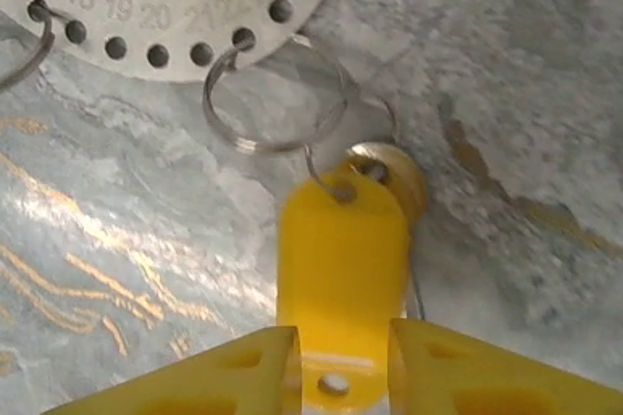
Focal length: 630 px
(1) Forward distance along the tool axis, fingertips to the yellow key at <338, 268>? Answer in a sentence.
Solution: The gripper's remaining advance to be level with the yellow key at <338, 268> is 15mm.
